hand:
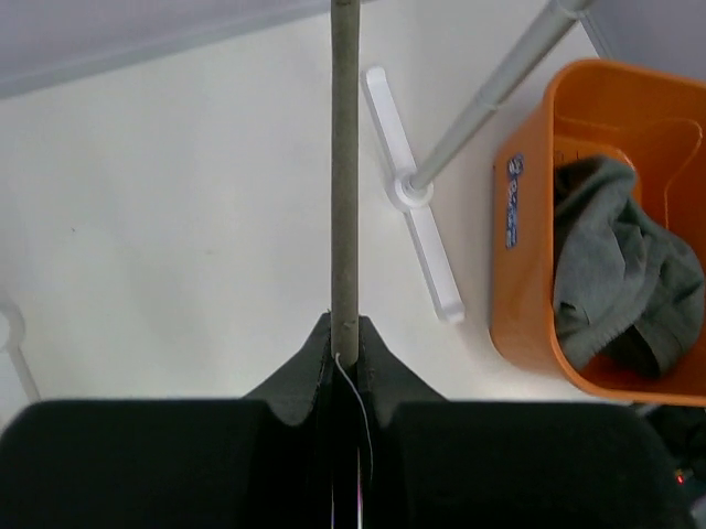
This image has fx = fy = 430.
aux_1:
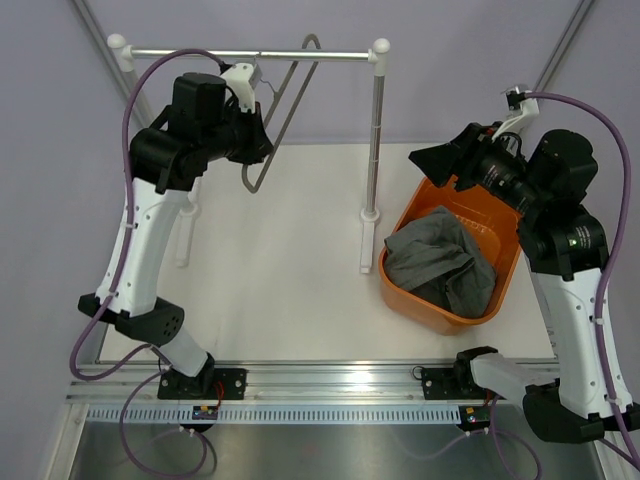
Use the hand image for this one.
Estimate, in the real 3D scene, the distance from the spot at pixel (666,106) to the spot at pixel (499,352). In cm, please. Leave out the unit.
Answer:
38.9
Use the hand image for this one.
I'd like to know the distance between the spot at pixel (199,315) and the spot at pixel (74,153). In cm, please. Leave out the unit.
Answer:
25.4
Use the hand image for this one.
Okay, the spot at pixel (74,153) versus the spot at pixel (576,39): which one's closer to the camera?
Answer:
spot at pixel (74,153)
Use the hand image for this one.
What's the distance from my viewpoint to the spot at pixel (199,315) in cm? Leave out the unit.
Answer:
52.2
